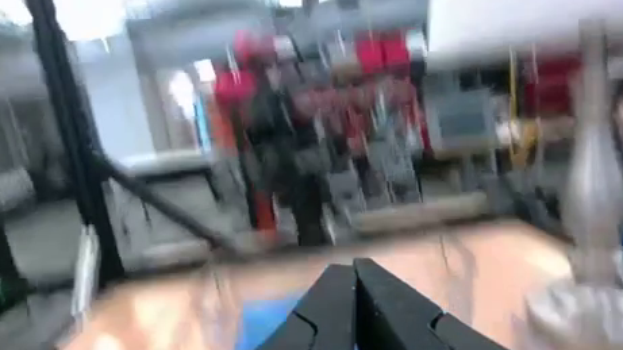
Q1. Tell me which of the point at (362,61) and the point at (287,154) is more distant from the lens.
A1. the point at (362,61)

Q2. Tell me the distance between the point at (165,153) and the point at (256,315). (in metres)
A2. 4.67m

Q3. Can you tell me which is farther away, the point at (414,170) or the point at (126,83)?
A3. the point at (126,83)

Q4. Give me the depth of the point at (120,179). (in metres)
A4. 0.73m

